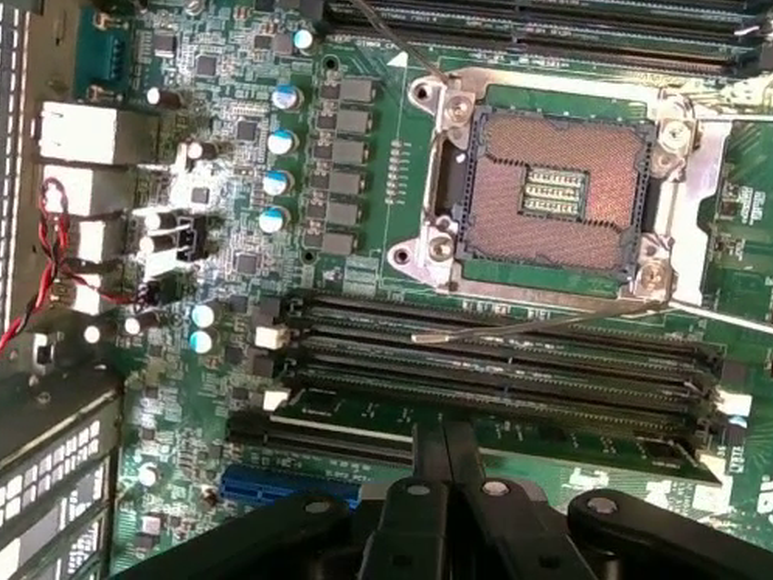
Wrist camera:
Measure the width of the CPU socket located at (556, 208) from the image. approximately 85 millimeters
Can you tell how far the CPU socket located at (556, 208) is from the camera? approximately 202 millimeters
